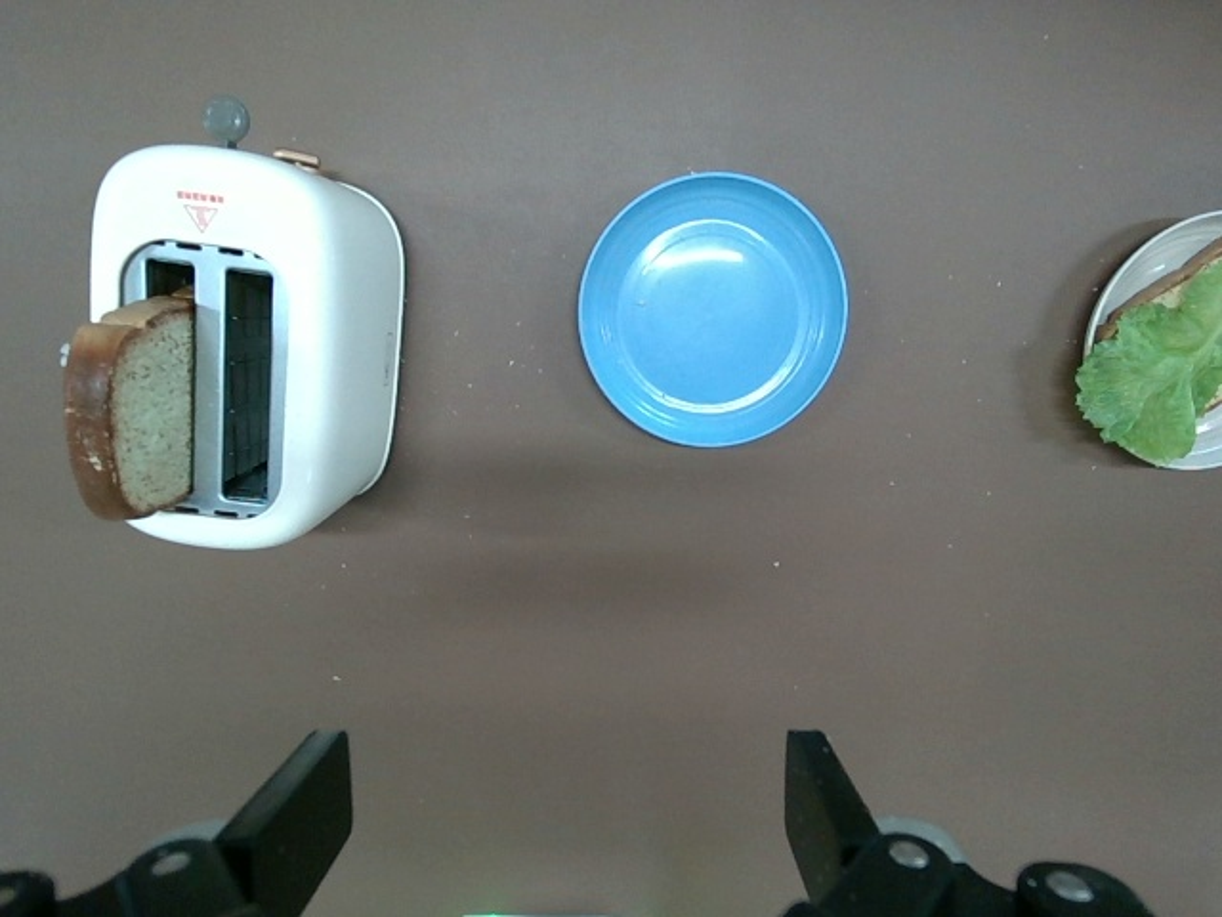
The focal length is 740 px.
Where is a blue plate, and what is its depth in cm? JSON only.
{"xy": [715, 295], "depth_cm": 55.6}
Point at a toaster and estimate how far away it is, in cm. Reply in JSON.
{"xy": [291, 256], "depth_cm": 39.1}
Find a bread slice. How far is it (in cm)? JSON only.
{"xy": [128, 373], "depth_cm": 34.4}
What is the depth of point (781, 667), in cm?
63.5
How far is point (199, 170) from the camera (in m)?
0.38
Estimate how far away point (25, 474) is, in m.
0.57
